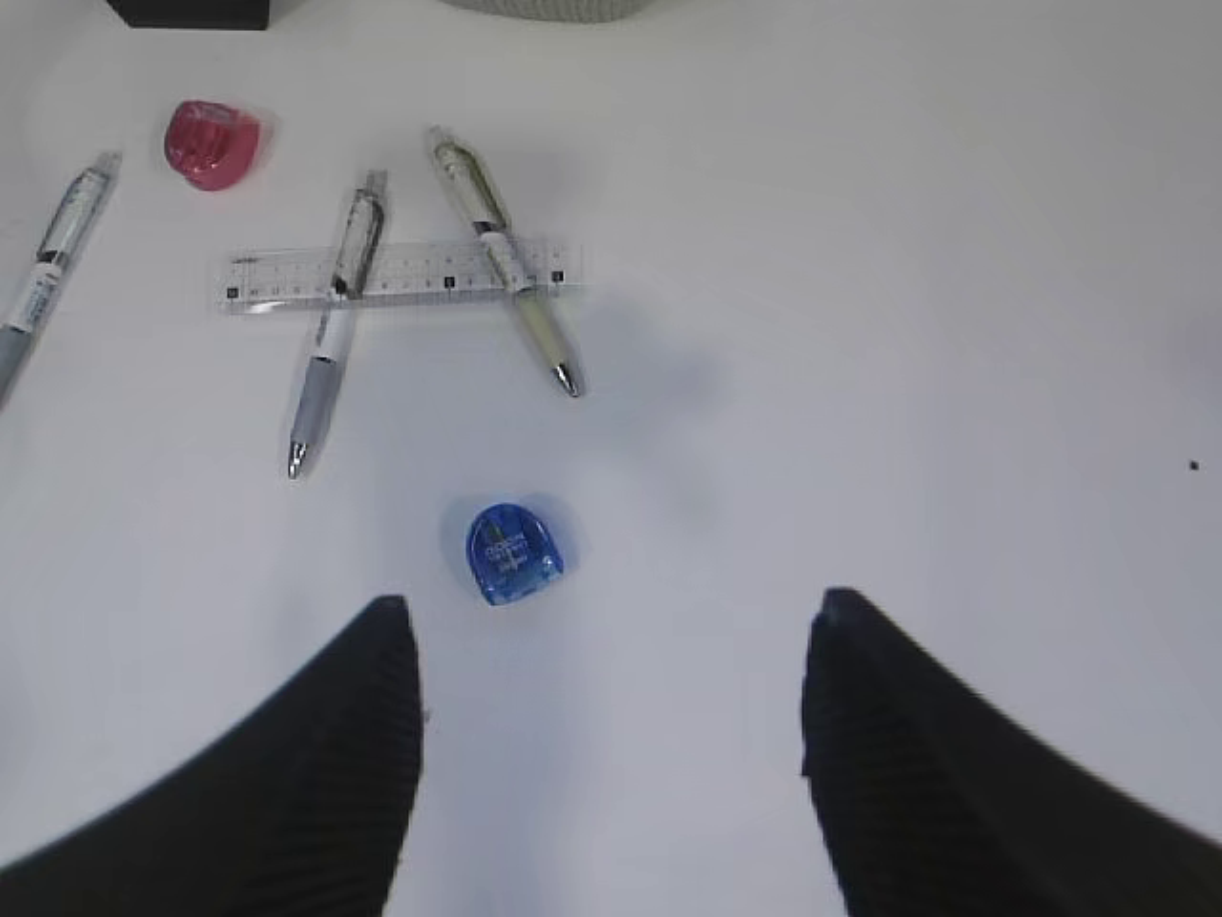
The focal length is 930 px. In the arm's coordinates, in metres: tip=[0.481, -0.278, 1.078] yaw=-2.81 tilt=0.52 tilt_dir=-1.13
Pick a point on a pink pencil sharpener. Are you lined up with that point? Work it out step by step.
Pink pencil sharpener: pixel (210, 138)
Where the gripper would land: (633, 537)
Error right in the picture ≈ -0.196 m
Error up in the picture ≈ 0.185 m
Picture right, in the arm's axes = (cos(yaw), sin(yaw)) = (cos(-2.81), sin(-2.81)) = (-0.946, -0.326)
Picture up, in the arm's axes = (-sin(yaw), cos(yaw)) = (0.326, -0.946)
Move = error right × picture right + error up × picture up = -0.196 × (-0.946, -0.326) + 0.185 × (0.326, -0.946) = (0.246, -0.111) m
New position = tip + move = (0.481, -0.278) + (0.246, -0.111) = (0.727, -0.389) m
Length of the move = √(0.246² + (-0.111)²) = 0.270 m
Lined up (within 0.02 m)? 0.270 ≥ 0.02, so no
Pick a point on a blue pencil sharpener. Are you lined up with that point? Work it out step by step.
Blue pencil sharpener: pixel (516, 562)
Where the gripper would land: (633, 537)
Error right in the picture ≈ -0.050 m
Error up in the picture ≈ -0.010 m
Picture right, in the arm's axes = (cos(yaw), sin(yaw)) = (cos(-2.81), sin(-2.81)) = (-0.946, -0.326)
Picture up, in the arm's axes = (-sin(yaw), cos(yaw)) = (0.326, -0.946)
Move = error right × picture right + error up × picture up = -0.050 × (-0.946, -0.326) + (-0.010) × (0.326, -0.946) = (0.044, 0.026) m
New position = tip + move = (0.481, -0.278) + (0.044, 0.026) = (0.525, -0.252) m
Length of the move = √(0.044² + 0.026²) = 0.051 m
Lined up (within 0.02 m)? 0.051 ≥ 0.02, so no
